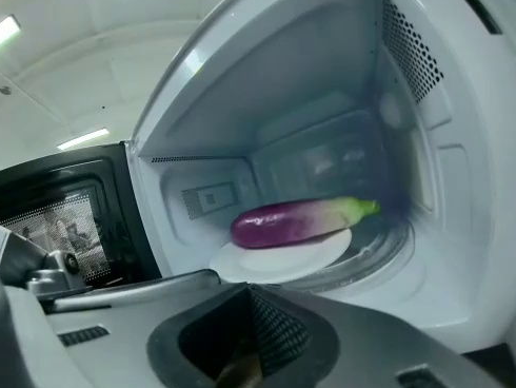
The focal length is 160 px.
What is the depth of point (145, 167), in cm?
19.4
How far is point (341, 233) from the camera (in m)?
0.14
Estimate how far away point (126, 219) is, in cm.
17.9
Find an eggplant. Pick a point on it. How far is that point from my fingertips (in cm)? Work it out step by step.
Where the fingertips would meet: at (237, 278), depth ≈ 10.7 cm
Eggplant: at (280, 224), depth ≈ 15.9 cm
Forward = object depth - fingertip depth = 15.9 - 10.7 = 5.2 cm
Right of the fingertips ≈ 4.0 cm
Down from the fingertips ≈ -3.3 cm
Straight-line distance = √(forward² + right² + down²) = √(5.2² + 4.0² + (-3.3)²) = 7.3 cm
